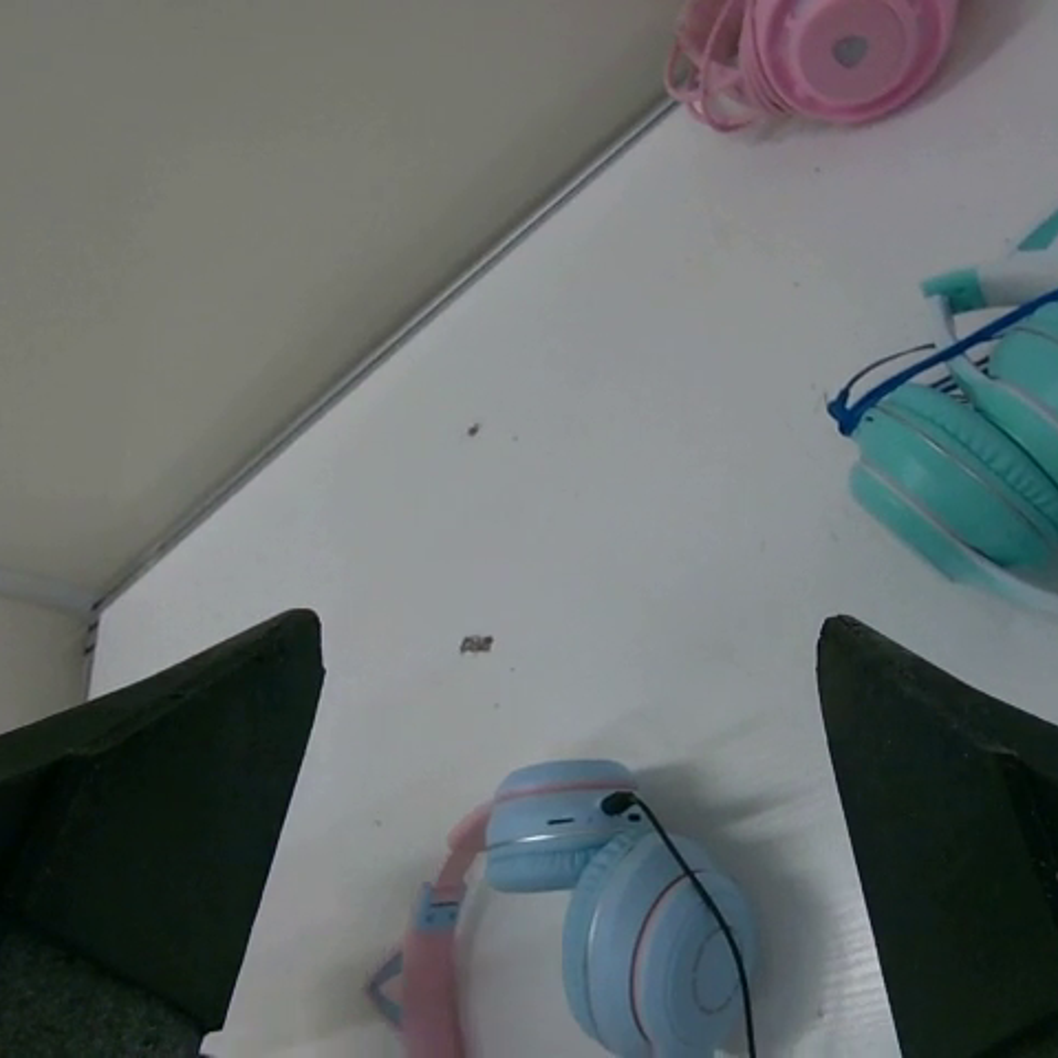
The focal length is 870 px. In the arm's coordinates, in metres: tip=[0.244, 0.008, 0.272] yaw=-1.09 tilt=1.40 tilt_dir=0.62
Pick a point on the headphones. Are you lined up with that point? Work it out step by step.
Headphones: at (832, 60)
Where the gripper would land if lowered straight down: (1020, 819)
Gap right in the image ≈ 0.004 m
Gap up in the image ≈ 0.377 m
Image right, in the arm's axes = (cos(yaw), sin(yaw)) = (cos(-1.09), sin(-1.09)) = (0.462, -0.887)
Image up, in the arm's axes = (-sin(yaw), cos(yaw)) = (0.887, 0.462)
Move = gap right · image right + gap up · image up = 0.004 · (0.462, -0.887) + 0.377 · (0.887, 0.462) = (0.336, 0.171) m
Target = tip + move = (0.244, 0.008) + (0.336, 0.171) = (0.580, 0.179) m
Length of the move = √(0.336² + 0.171²) = 0.377 m
Lined up (within 0.02 m)? 0.377 ≥ 0.02, so no
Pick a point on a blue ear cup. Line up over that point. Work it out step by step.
Blue ear cup: at (547, 825)
Where the gripper would land if lowered straight down: (1020, 819)
Gap right in the image ≈ -0.170 m
Gap up in the image ≈ 0.004 m
Image right, in the arm's axes = (cos(yaw), sin(yaw)) = (cos(-1.09), sin(-1.09)) = (0.462, -0.887)
Image up, in the arm's axes = (-sin(yaw), cos(yaw)) = (0.887, 0.462)
Move = gap right · image right + gap up · image up = -0.170 · (0.462, -0.887) + 0.004 · (0.887, 0.462) = (-0.075, 0.153) m
Target = tip + move = (0.244, 0.008) + (-0.075, 0.153) = (0.169, 0.161) m
Length of the move = √((-0.075)² + 0.153²) = 0.170 m
Lined up to begin with (within 0.02 m)? 0.170 ≥ 0.02, so no
